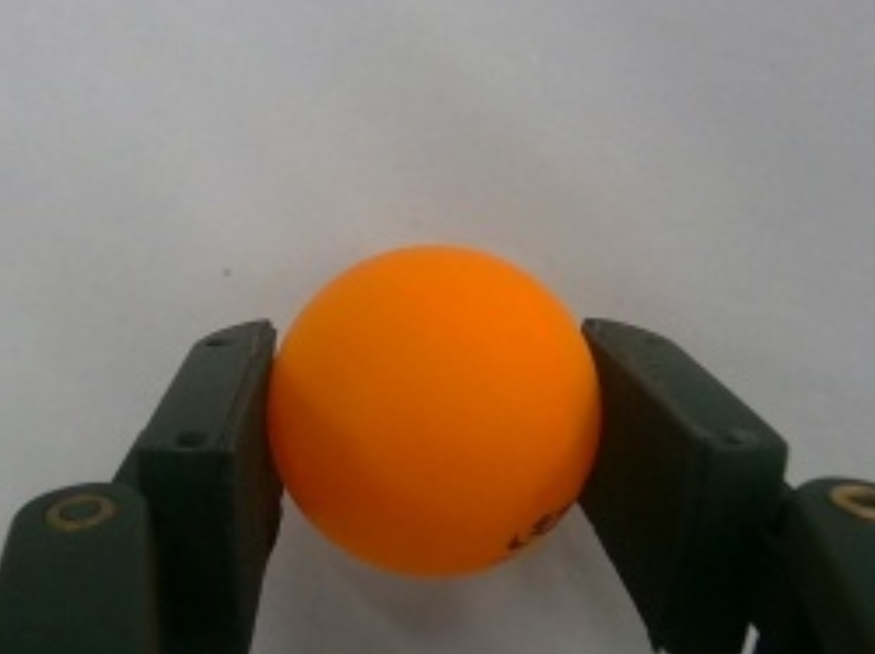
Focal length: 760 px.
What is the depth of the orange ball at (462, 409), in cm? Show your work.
Physical size ≈ 4.0 cm
Edges: (271, 409), (600, 409)
Size in the image = 600 - 271 = 329 px
Depth = focal length × physical size / size in the image = 760 × 4.0 / 329 = 9.2 cm
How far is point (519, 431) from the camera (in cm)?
8.7
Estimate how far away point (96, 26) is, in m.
0.12
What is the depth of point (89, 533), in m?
0.07
